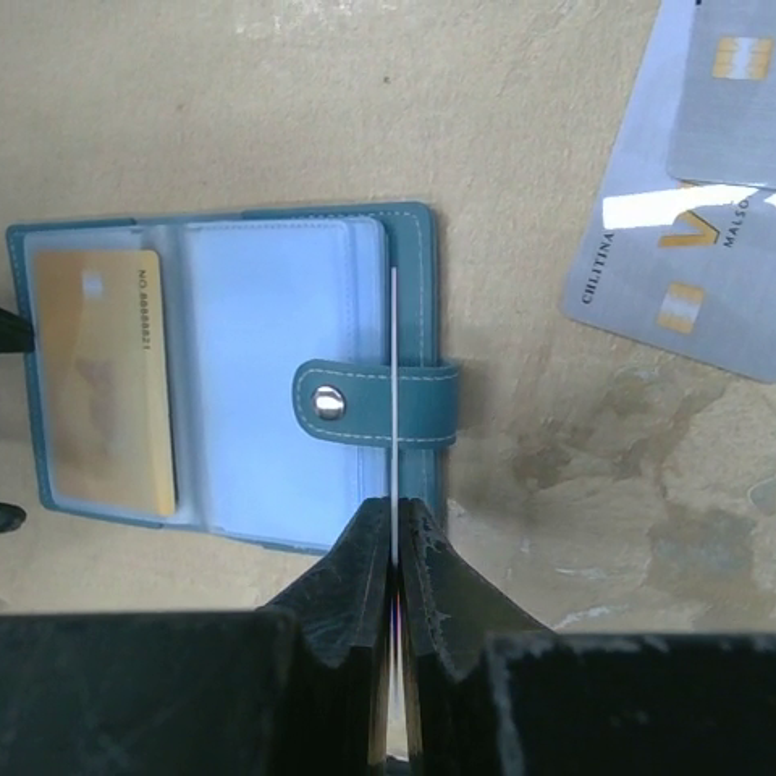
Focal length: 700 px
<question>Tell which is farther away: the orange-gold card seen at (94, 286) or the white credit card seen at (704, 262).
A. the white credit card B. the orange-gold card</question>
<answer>B</answer>
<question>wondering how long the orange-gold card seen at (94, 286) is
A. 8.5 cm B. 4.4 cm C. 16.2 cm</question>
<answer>A</answer>
